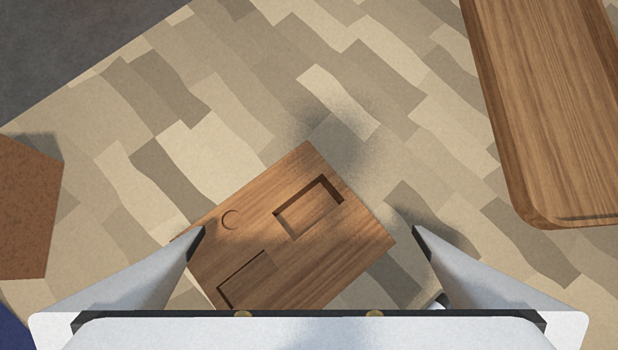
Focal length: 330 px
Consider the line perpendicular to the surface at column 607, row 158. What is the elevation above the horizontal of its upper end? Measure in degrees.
90

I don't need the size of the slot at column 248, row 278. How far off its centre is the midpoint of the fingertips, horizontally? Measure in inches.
1.5

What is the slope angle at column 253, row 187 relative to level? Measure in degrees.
0

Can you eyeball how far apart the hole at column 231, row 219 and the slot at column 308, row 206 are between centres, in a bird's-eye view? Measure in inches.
1.7

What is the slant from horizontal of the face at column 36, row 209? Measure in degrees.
90

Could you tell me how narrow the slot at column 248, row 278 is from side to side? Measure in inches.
0.6

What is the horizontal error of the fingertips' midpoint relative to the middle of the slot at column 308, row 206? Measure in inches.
0.6

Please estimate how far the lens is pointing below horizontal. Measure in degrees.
73

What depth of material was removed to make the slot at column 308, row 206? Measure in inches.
0.8

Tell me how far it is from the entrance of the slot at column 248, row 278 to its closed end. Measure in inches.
0.3

